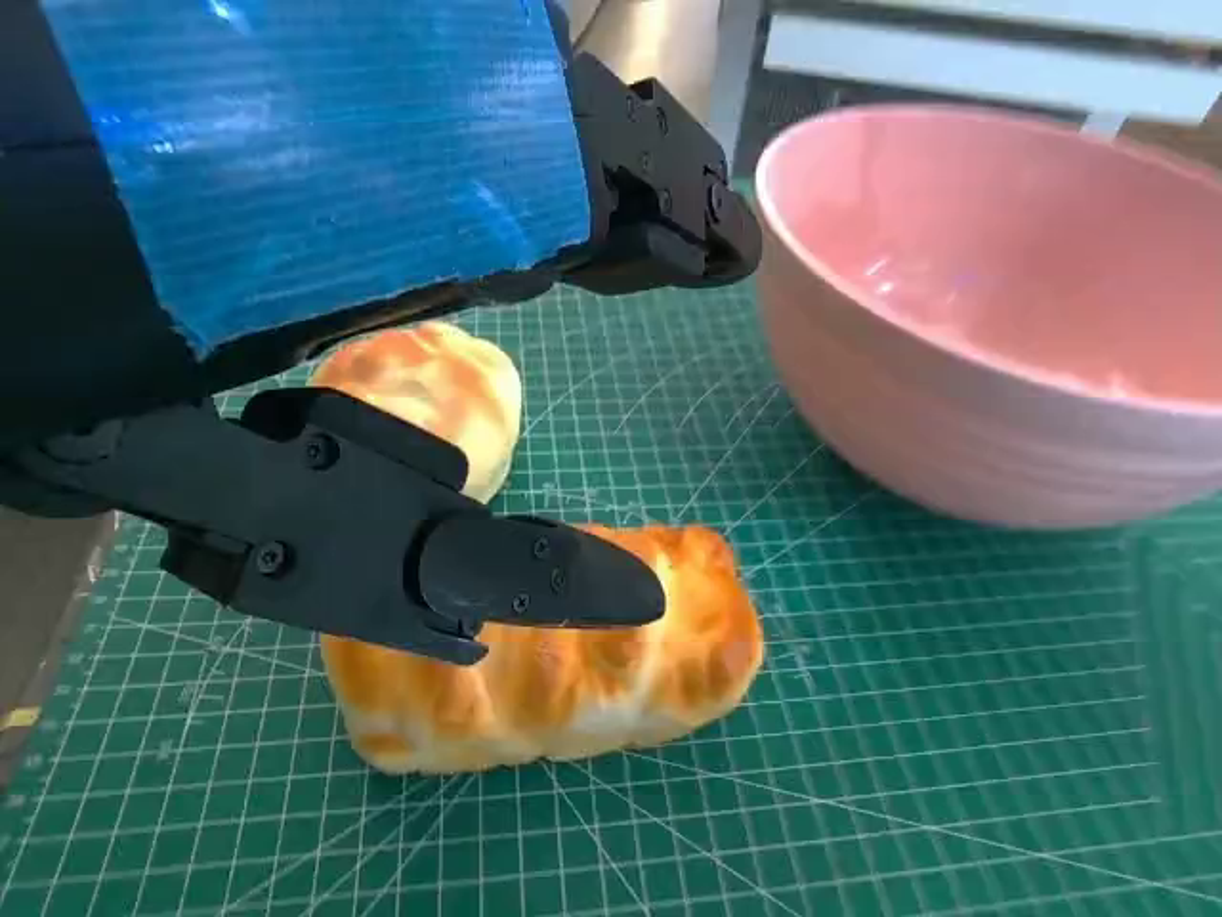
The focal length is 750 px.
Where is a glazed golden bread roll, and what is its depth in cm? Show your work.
Pixel: (558, 696)
Endpoints: (354, 743), (743, 588)
Span in pixels = √((743 - 354)² + (743 - 588)²) = 419 px
Actual span ≈ 10.3 cm
Distance from the camera = focal length · actual span / span in pixels = 750 · 10.3 / 419 = 18.4 cm
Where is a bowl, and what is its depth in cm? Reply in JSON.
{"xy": [990, 285], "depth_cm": 32.3}
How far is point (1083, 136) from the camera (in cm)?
30.0
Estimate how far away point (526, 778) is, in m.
0.194
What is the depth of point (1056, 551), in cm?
26.9
